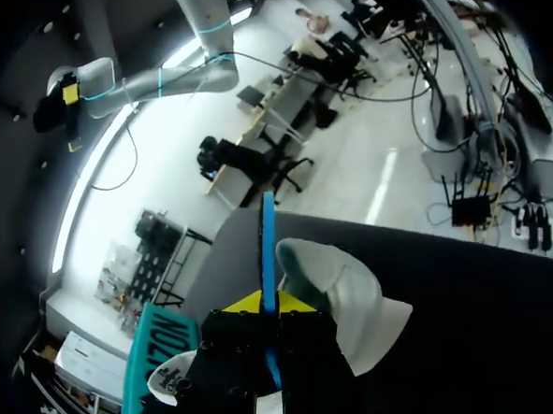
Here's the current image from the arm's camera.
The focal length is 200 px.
Range to the spot at (x=196, y=321)? Tell me briefly.

Depth: 0.47 metres.

how far away is the spot at (x=148, y=149) from the spot at (x=148, y=352)
Tell me briefly.

Approximately 3.04 metres.

I need the actual distance from the spot at (x=196, y=321) to the spot at (x=197, y=169), not the on-screen one. Tell me briefly.

2.70 metres or so.

Give the depth of the spot at (x=197, y=169) relative to the camera. Tell me briefly.

It's 2.82 metres away.

Next, the distance between the spot at (x=196, y=186) and the spot at (x=269, y=53). Tell me briefly.

3.07 metres

Quick one: depth of the spot at (x=196, y=186)? Tell me briefly.

2.81 metres, roughly.

How far away does the spot at (x=148, y=352) sit from the point where this was shot? Tell me briefly.

Looks like 0.25 metres.

How far into the scene is the spot at (x=123, y=319), counting from the camera? Tell me briefly.

The camera is 2.15 metres from the spot at (x=123, y=319).

